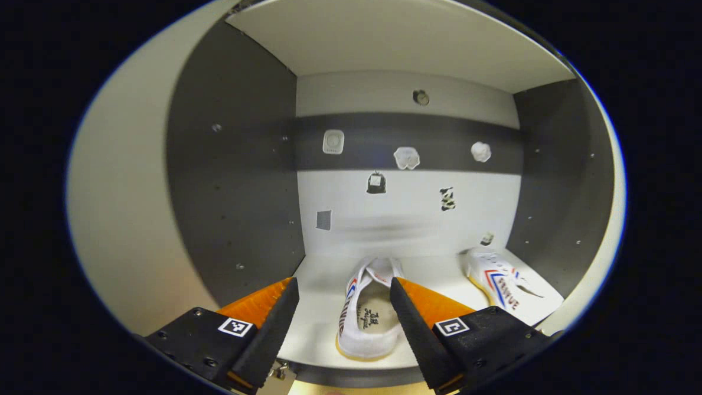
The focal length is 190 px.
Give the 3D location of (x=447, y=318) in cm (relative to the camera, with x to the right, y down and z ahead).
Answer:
(5.5, 7.7, 7.4)

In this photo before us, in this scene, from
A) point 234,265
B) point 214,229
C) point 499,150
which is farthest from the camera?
point 499,150

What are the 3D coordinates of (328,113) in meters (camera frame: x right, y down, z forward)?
(-0.042, -0.184, 0.326)

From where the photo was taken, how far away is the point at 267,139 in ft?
0.76

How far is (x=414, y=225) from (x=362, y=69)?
1.249 feet

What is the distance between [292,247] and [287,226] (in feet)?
0.16

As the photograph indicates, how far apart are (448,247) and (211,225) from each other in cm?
44.0

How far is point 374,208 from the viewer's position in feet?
1.21

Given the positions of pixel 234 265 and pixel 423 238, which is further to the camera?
pixel 423 238

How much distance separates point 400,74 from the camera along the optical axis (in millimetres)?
294

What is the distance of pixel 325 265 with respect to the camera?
1.192 ft

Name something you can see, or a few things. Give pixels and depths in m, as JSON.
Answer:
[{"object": "cabinet shelf", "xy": [315, 326], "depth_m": 0.189}]

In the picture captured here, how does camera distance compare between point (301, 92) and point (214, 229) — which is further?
point (301, 92)

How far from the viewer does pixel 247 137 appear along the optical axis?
181 mm

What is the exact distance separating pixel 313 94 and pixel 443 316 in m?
0.41

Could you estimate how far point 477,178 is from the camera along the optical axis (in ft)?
1.10

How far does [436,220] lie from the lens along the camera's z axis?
1.203ft

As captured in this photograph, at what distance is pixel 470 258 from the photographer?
291 millimetres
